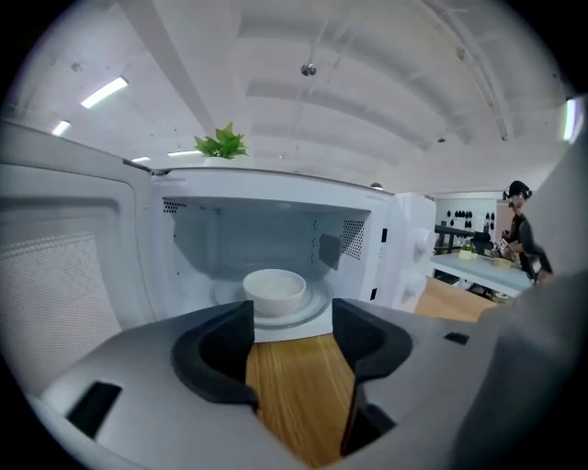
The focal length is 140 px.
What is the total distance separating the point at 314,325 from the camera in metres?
0.196

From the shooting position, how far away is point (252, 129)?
10.943 feet

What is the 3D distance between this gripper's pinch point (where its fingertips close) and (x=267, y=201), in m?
0.115

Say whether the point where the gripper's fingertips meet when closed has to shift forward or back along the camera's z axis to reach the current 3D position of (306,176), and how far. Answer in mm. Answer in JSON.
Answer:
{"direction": "forward", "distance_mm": 49}

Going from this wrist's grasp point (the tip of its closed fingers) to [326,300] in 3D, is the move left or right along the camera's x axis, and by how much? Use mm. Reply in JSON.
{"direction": "right", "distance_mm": 54}

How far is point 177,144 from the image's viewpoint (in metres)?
2.804

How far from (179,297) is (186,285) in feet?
0.146

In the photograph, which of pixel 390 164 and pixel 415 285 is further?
pixel 390 164

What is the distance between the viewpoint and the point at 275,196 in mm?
155

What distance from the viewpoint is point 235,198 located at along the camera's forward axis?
151 millimetres

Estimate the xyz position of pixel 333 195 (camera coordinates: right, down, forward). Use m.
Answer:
(0.051, -0.049, 0.171)

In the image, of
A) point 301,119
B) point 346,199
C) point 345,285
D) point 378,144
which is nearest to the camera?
point 346,199

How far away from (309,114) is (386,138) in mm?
2426

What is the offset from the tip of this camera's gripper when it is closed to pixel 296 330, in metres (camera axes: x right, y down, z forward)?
(-0.005, 0.094, 0.077)

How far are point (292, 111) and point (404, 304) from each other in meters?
4.043

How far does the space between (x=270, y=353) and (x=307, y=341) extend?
6.4 cm

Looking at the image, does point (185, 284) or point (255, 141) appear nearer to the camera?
point (185, 284)

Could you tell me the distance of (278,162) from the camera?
15.942 feet

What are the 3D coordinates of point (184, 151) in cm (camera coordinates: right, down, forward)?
(-325.8, -246.1, 307.5)

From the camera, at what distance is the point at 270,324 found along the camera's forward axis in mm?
183

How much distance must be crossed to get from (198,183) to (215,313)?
0.139 m

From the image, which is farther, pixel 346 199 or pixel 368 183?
pixel 368 183

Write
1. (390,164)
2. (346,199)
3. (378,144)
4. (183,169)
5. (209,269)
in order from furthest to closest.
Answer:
(390,164) → (378,144) → (209,269) → (346,199) → (183,169)

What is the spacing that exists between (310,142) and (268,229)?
4565mm

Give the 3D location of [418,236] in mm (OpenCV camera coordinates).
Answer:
(199, 4, 178)

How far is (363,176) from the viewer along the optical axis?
5.357m

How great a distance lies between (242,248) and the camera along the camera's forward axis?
0.404 m
